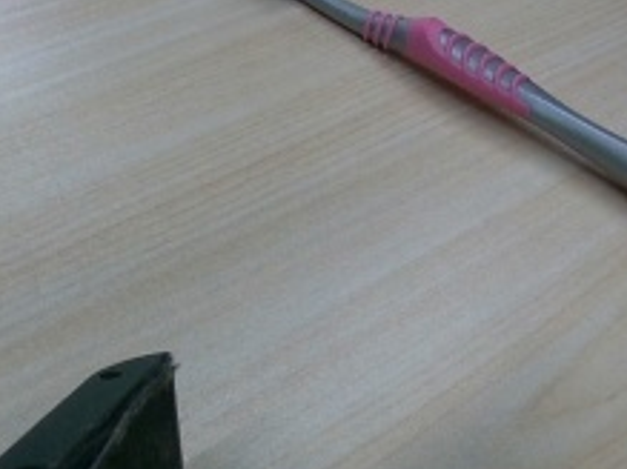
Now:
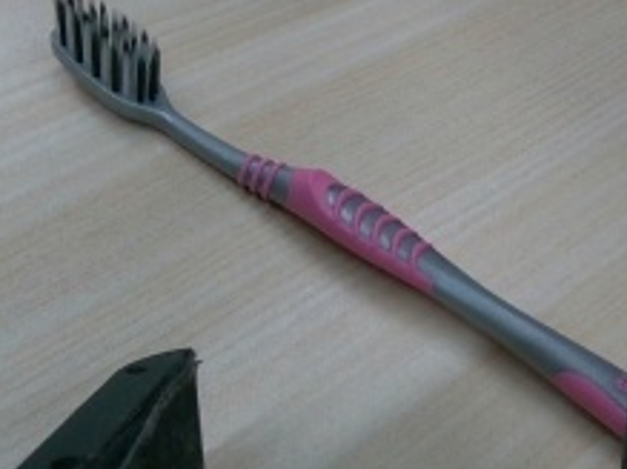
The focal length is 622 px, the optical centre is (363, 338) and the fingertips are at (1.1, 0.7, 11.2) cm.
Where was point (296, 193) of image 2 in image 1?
[413, 38]
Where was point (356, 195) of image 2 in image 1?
[464, 38]
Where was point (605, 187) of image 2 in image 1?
out of view
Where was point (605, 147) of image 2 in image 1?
out of view
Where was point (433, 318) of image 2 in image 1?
[525, 144]
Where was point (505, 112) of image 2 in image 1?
[579, 2]
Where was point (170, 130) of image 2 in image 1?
out of view
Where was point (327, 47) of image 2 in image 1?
out of view
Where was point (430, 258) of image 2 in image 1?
[528, 87]
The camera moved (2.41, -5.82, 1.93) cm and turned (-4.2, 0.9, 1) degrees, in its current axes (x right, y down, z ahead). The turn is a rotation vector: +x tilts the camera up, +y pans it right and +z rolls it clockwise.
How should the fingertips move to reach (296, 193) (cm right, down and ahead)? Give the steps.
In image 1: (413, 38)
Lens distortion: small
Without the rotation = (413, 38) rotated by (4.2, -0.9, -1) degrees = (399, -21)
Shift in y = -21 − 193 = -214 px
Pixels from centre = -21 − 338 = -359 px
Depth = (focal length × move down − pixels from centre × move ahead) ÷ shift = (622 × (-5.82) − (-359) × 1.93) ÷ (-214) = (-3620.04 − (-692.87)) ÷ (-214) = -2927.17 ÷ (-214) = 13.7 cm
Right of the camera = (x − centre x) × depth ÷ focal length = (296 − 363) × 13.7 ÷ 622 = -1.5 cm
Down from the camera = (y − centre y) × depth ÷ focal length = (193 − 338) × 13.7 ÷ 622 = -3.2 cm
Offset = (right, down, depth) − fingertips = (-1.5, -3.2, 13.7) − (1.1, 0.7, 11.2) = (-2.6, -3.9, 2.5) cm
Between the fingers? no
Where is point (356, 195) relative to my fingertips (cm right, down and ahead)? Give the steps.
In image 1: (464, 38)
Lens distortion: small
Without the rotation = (464, 38) rotated by (4.2, -0.9, -1) degrees = (452, -21)
Shift in y = -21 − 195 = -216 px
Pixels from centre = -21 − 338 = -359 px
Depth = (focal length × move down − pixels from centre × move ahead) ÷ shift = (622 × (-5.82) − (-359) × 1.93) ÷ (-216) = (-3620.04 − (-692.87)) ÷ (-216) = -2927.17 ÷ (-216) = 13.6 cm
Right of the camera = (x − centre x) × depth ÷ focal length = (356 − 363) × 13.6 ÷ 622 = -0.2 cm
Down from the camera = (y − centre y) × depth ÷ focal length = (195 − 338) × 13.6 ÷ 622 = -3.1 cm
Offset = (right, down, depth) − fingertips = (-0.2, -3.1, 13.6) − (1.1, 0.7, 11.2) = (-1.3, -3.8, 2.4) cm
Between the fingers? no
